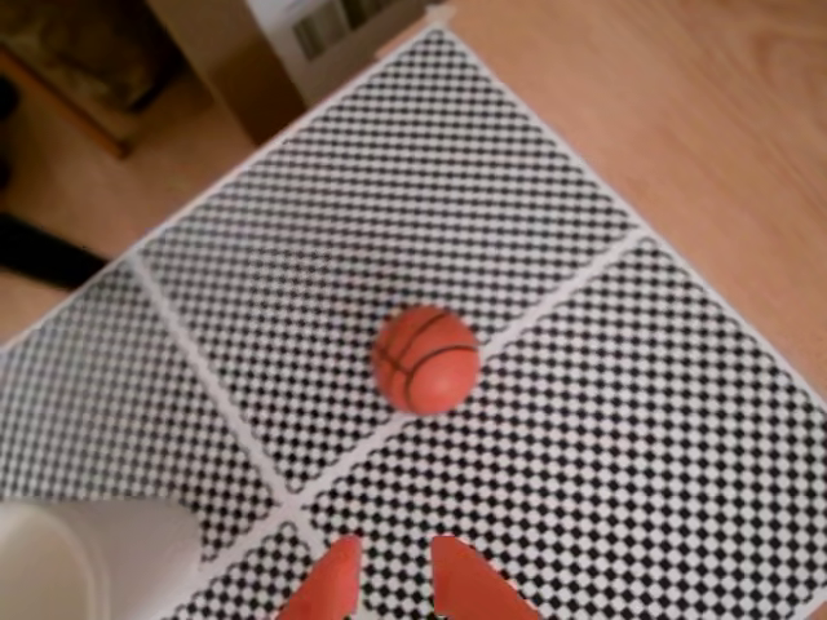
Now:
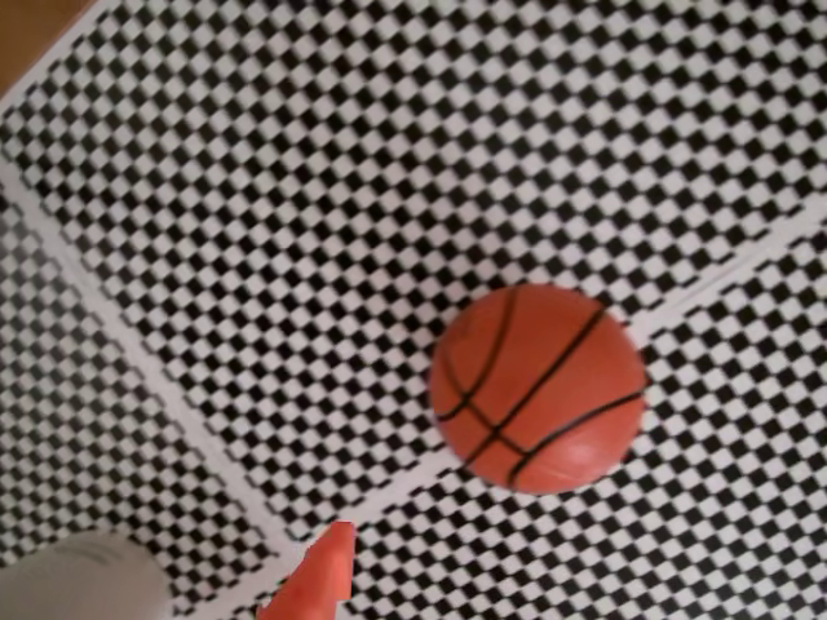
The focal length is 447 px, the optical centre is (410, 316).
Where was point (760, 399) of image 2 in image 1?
[573, 382]
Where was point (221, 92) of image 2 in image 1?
[267, 230]
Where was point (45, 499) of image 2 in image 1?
[125, 476]
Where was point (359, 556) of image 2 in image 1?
[335, 502]
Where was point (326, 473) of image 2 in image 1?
[314, 444]
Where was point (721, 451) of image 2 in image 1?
[557, 416]
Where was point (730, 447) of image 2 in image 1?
[562, 413]
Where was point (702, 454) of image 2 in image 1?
[545, 418]
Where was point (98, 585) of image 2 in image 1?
[163, 515]
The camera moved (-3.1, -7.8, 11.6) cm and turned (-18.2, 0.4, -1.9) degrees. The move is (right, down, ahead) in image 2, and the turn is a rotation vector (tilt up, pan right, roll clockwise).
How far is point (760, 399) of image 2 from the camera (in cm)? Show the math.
Same point in image 1: (573, 382)
Lens distortion: small
Corrected for the turn = (573, 382) rotated by (18.2, -0.4, 1.9) degrees = (570, 244)
Parallax in x = 570 - 760 = -190 px
Pixels from centre = 570 - 410 = 160 px
Depth = (focal length × move right - pixels from centre × move ahead) / parallax = (447 × (-3.1) - 160 × 11.6) / (-190) = (-1385.7 - 1856) / (-190) = -3241.7 / (-190) = 17.1 cm
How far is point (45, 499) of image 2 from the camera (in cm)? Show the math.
Same point in image 1: (125, 476)
Lens distortion: small
Corrected for the turn = (125, 476) rotated by (18.2, -0.4, 1.9) degrees = (134, 319)
Parallax in y = 319 - 499 = -180 px
Pixels from centre = 319 - 316 = 3 px
Depth = (focal length × move down - pixels from centre × move ahead) / parallax = (447 × (-7.8) - 3 × 11.6) / (-180) = (-3486.6 - 34.8) / (-180) = -3521.4 / (-180) = 19.6 cm
